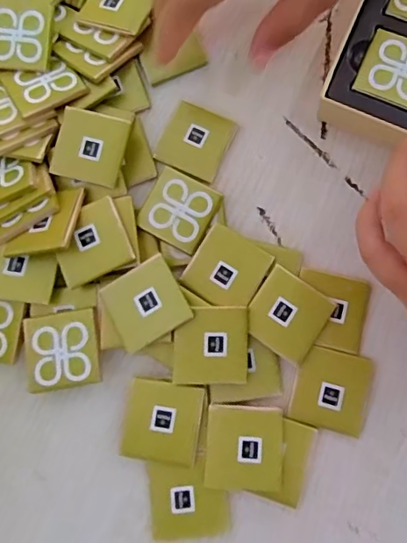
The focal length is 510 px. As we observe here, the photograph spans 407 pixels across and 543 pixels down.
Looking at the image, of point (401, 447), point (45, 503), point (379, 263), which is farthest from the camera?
point (45, 503)

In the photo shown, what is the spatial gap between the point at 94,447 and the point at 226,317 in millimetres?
90

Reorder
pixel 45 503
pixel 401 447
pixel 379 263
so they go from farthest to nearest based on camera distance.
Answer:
pixel 45 503 → pixel 401 447 → pixel 379 263

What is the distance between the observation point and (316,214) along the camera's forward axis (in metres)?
0.268

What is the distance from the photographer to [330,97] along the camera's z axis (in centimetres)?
23.3

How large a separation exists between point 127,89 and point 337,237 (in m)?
0.143

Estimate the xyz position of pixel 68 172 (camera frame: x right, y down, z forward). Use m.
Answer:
(-0.069, -0.054, 0.272)

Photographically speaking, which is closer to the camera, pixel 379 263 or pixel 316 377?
pixel 379 263

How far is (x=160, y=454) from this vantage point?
268 mm

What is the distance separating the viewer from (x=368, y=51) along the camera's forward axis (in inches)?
9.08

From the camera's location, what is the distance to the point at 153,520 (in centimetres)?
27.2

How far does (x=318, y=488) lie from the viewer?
26.2 centimetres

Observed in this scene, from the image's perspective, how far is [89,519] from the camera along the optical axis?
0.278m

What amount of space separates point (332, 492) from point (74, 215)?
184 mm

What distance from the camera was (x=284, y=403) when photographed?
0.859 ft

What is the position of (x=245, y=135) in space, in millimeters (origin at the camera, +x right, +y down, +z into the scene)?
(23, -76, 272)

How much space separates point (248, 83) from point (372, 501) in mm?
220

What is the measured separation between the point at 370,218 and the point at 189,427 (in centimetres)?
13.3

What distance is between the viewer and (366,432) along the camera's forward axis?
0.844 feet

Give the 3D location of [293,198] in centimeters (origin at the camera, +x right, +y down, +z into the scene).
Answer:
(4.9, -4.0, 27.0)

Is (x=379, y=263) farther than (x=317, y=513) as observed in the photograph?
No

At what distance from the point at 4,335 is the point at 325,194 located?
179 millimetres
